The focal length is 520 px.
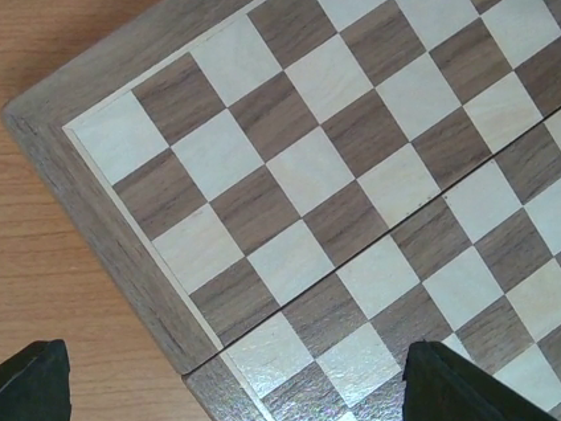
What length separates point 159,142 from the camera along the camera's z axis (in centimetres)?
22.2

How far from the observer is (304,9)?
0.755ft

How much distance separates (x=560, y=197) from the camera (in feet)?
0.850

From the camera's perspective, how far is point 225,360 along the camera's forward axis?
0.235 m

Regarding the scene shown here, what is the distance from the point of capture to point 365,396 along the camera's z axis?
24.9 cm

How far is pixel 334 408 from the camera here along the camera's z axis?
24.7 cm

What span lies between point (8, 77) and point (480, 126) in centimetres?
22.4

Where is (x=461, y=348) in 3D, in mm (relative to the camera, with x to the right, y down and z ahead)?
(85, 65, 256)

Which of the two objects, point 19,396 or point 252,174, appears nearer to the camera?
point 19,396

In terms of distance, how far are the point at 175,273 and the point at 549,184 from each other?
0.597 ft

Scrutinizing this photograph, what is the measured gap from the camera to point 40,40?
23.3cm

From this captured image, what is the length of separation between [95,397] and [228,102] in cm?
15.7

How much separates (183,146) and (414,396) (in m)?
0.158

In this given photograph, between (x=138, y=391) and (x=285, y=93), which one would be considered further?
(x=138, y=391)

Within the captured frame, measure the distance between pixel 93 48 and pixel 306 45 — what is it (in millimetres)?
94

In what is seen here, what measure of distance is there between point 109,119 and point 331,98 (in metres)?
0.099

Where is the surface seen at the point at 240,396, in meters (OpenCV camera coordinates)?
(-0.019, 0.084, 0.237)

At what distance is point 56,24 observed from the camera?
9.19 inches

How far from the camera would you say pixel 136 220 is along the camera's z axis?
0.731 feet

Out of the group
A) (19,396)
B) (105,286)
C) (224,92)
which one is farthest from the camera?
(105,286)

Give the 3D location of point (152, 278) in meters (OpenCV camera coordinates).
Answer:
(-0.056, 0.030, 0.226)

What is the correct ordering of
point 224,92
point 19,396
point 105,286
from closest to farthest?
point 19,396, point 224,92, point 105,286

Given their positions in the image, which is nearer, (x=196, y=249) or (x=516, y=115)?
(x=196, y=249)
